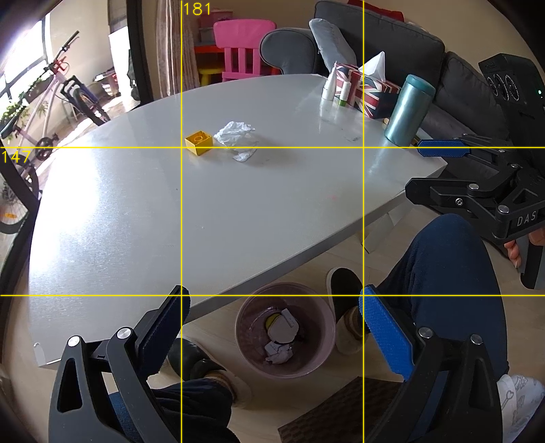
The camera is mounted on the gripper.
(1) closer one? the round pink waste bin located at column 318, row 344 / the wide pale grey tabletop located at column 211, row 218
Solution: The wide pale grey tabletop.
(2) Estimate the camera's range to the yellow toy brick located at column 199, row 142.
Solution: ~11 inches.
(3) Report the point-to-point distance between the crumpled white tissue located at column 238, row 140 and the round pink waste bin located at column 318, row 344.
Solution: ~18 inches.
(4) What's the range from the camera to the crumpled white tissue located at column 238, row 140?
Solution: ~11 inches.
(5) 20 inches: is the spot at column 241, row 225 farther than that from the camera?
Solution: Nope.
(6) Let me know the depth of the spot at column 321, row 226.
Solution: ~9 inches.
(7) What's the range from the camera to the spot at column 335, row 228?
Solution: ~9 inches.
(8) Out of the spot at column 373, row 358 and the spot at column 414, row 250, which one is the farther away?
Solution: The spot at column 373, row 358.
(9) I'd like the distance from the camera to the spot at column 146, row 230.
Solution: ~8 inches.
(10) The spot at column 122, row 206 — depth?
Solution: ~9 inches.
